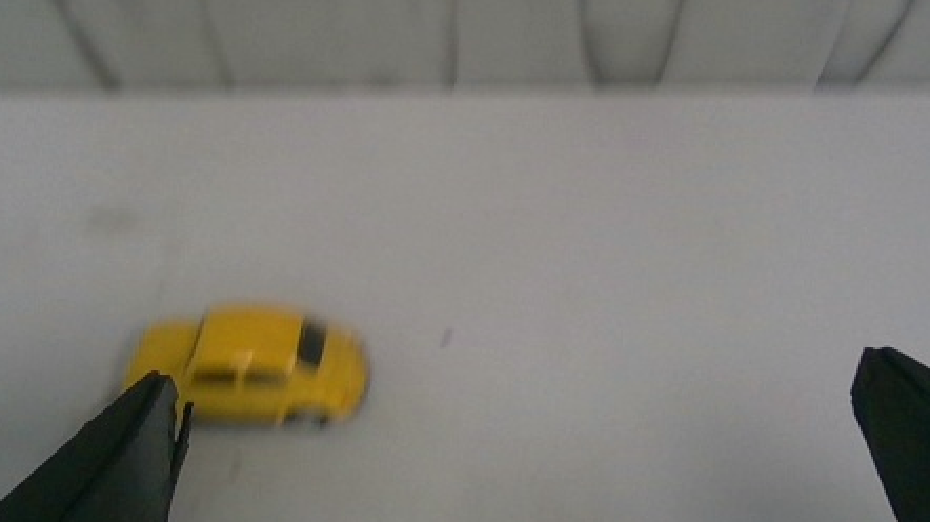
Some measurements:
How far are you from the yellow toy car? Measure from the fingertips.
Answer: 259 mm
